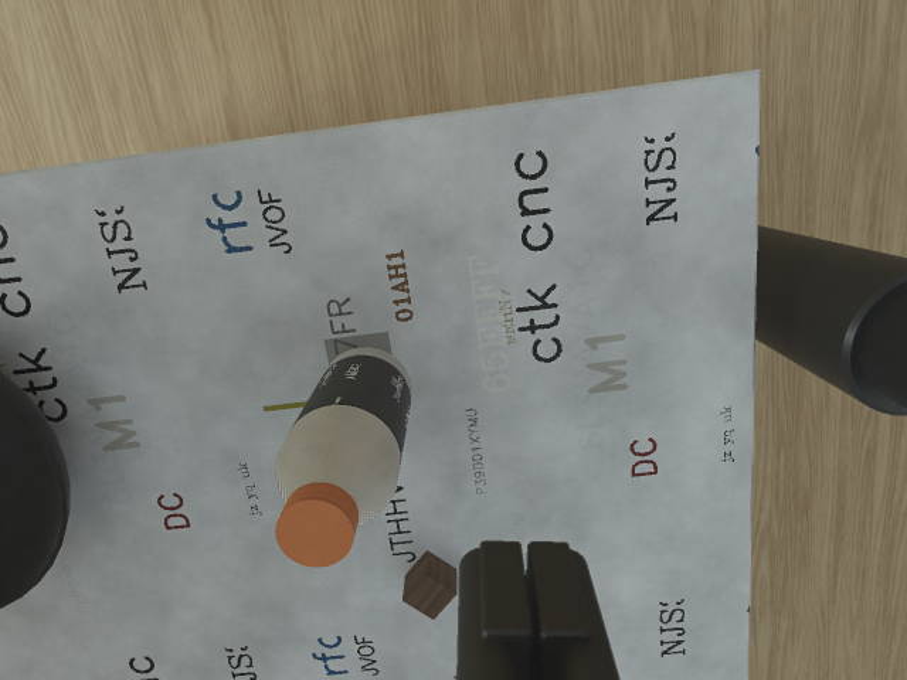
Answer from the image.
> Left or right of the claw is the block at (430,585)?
Should be left.
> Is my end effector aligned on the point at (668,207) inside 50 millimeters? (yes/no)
No
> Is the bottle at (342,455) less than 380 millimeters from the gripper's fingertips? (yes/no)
Yes
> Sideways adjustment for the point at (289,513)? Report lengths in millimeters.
77 millimeters to the left to line up with the point at (289,513).
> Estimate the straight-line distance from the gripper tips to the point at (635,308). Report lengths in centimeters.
It measures 27.4 centimeters.
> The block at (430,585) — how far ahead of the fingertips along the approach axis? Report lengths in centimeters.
About 22.8 centimeters.
